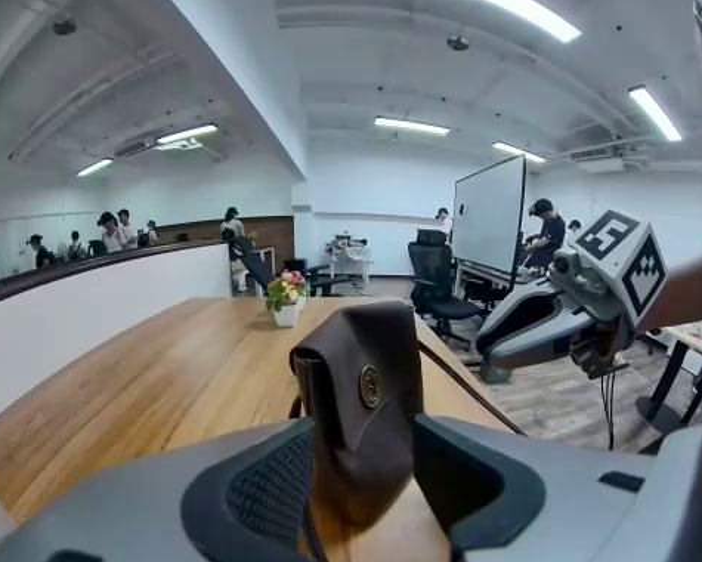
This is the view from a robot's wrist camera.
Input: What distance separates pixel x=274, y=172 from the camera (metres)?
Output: 4.607 m
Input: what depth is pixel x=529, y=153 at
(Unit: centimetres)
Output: 335.2 cm
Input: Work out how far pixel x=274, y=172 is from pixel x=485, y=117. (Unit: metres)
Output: 4.371 m
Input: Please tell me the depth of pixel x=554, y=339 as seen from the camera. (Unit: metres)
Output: 0.145 m
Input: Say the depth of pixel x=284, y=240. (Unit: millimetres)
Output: 4953 mm
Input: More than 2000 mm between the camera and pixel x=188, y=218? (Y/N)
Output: Y
